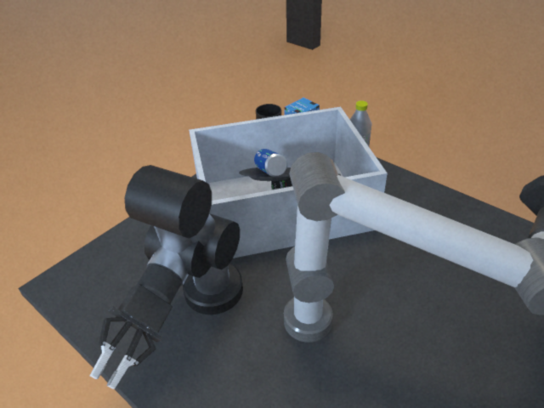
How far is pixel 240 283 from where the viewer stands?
1.02 metres

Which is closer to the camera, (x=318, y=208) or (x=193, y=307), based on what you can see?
(x=318, y=208)

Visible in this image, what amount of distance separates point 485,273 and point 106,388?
1.36 meters

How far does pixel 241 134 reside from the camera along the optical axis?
4.105ft

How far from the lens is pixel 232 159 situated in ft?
4.24

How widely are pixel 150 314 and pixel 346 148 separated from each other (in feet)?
2.23

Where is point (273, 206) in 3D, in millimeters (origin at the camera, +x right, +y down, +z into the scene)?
(3, 5, 1043)

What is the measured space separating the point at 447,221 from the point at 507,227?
0.56 metres

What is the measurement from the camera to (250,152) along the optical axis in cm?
129.3

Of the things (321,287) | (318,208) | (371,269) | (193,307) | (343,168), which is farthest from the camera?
(343,168)

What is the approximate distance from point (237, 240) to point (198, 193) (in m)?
0.21

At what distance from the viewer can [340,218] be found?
1117 millimetres

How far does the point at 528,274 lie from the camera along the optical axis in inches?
25.95

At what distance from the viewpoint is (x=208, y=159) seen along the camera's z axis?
127.5 cm

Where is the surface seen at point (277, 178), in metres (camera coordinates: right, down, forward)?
(0.013, -0.058, 1.126)

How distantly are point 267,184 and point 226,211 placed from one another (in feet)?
1.02

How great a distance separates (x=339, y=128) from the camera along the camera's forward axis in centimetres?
128.6

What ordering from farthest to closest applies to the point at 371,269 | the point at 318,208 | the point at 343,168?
the point at 343,168 > the point at 371,269 > the point at 318,208

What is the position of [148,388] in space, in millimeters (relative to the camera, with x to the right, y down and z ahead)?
(-224, 334, 880)

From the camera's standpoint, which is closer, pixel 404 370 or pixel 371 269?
pixel 404 370

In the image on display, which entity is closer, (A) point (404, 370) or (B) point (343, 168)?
(A) point (404, 370)

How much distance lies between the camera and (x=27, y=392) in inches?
63.50

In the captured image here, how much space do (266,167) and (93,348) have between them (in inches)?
20.28
